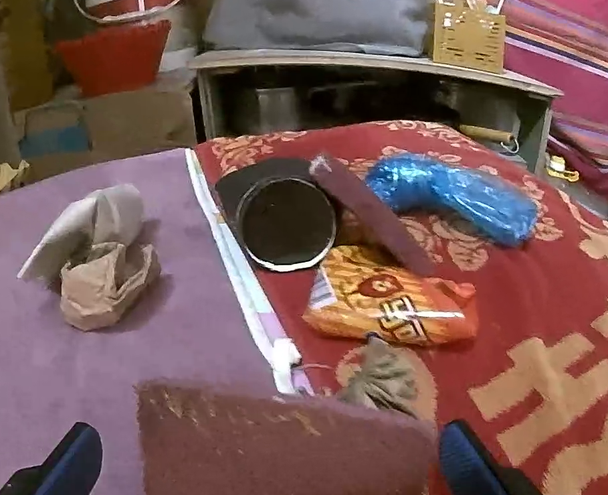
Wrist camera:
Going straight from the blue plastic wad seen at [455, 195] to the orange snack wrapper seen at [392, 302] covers 13cm.
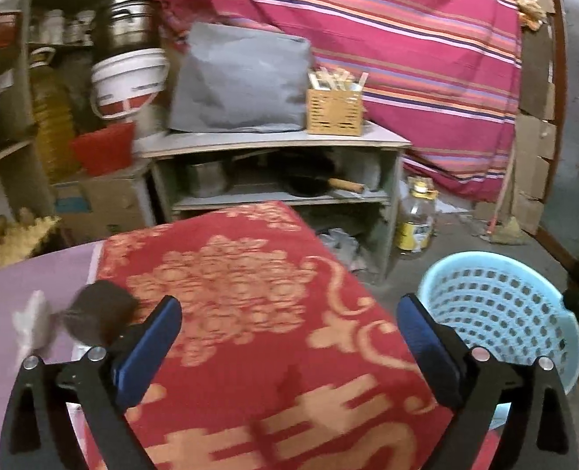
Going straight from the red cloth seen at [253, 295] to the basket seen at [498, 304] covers 37cm.
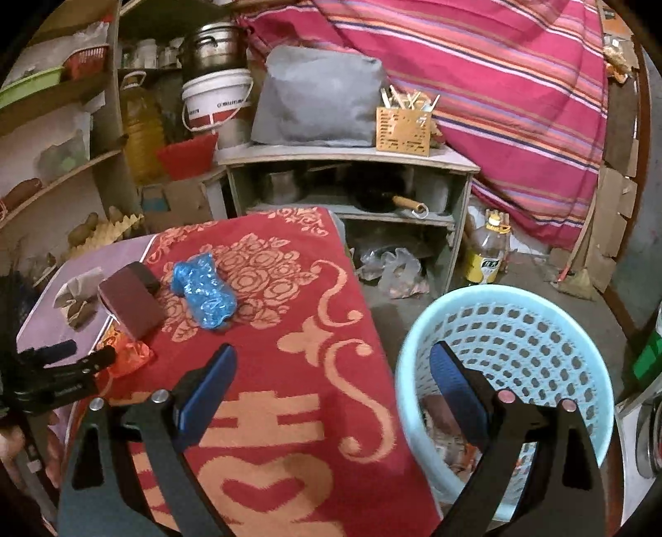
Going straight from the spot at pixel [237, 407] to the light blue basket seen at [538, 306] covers 33cm.
